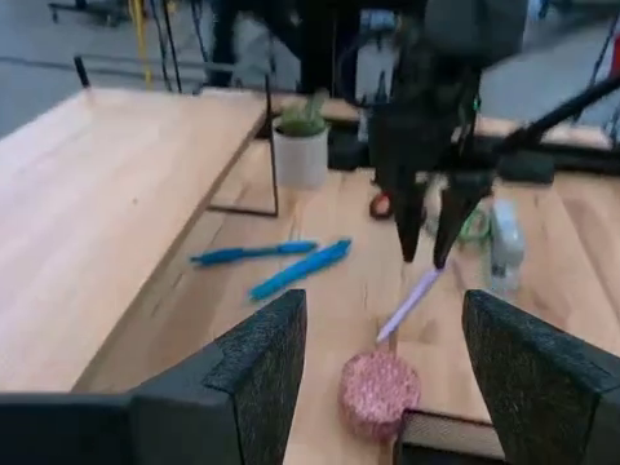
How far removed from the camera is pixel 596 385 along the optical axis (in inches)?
2.21

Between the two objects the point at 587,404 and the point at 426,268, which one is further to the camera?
the point at 426,268

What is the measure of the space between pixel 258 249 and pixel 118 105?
20.3cm

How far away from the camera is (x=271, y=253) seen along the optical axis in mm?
482

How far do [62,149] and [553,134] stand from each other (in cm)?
71.1

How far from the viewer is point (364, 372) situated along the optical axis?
1.034 feet

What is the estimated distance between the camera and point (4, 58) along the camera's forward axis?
10.720 feet

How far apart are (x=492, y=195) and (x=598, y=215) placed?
0.142 meters

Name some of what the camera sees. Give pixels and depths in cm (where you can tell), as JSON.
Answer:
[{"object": "small round pink container", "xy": [377, 389], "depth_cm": 30.4}, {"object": "thin pale lilac pen", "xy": [408, 301]}]

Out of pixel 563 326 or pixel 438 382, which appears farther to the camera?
pixel 563 326

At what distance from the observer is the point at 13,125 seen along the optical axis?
246.5 centimetres

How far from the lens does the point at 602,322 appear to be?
39.3 centimetres

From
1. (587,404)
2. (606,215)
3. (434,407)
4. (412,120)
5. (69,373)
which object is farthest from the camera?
(606,215)

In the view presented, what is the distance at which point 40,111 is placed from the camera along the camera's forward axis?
261.6 centimetres

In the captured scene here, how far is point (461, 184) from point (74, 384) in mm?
267

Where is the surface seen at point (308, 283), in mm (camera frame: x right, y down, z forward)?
(-1, 54, 446)

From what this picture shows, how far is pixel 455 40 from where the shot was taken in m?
0.244

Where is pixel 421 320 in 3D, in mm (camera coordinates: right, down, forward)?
(110, 87, 403)
